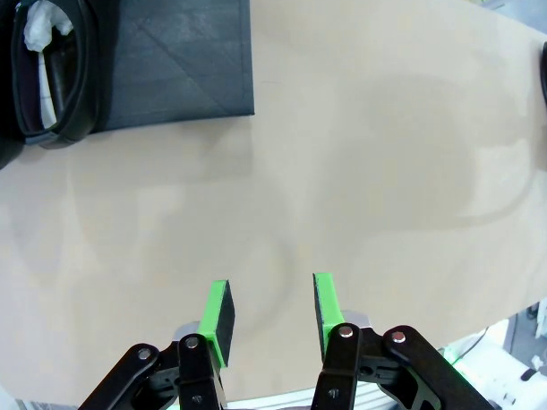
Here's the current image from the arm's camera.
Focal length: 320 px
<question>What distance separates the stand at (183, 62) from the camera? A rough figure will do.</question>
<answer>Approx. 11 inches</answer>
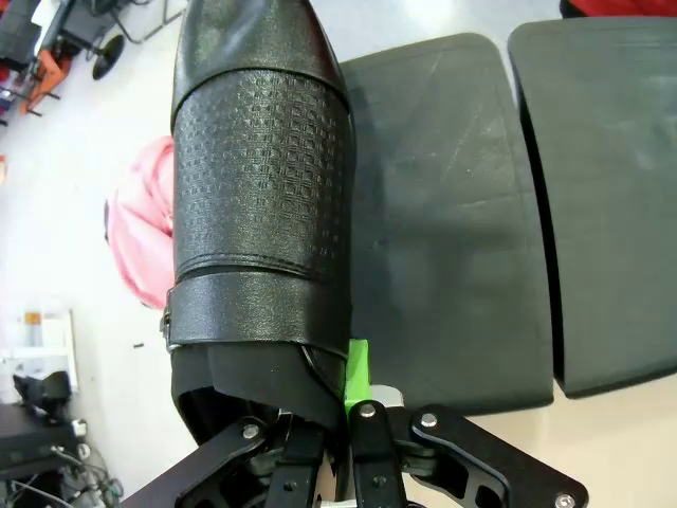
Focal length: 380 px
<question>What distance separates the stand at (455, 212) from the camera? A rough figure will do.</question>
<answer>Approx. 9 inches</answer>
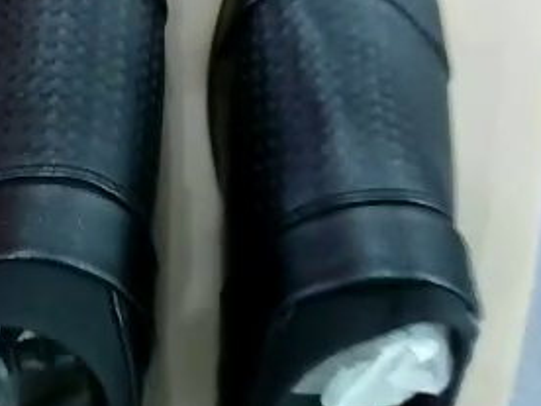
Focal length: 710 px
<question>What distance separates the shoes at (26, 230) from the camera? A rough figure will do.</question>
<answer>Approx. 6 inches</answer>
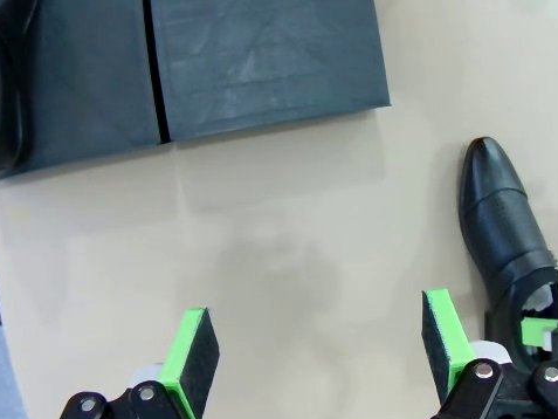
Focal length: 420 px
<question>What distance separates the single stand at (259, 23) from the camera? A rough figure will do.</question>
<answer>Approx. 15 inches</answer>
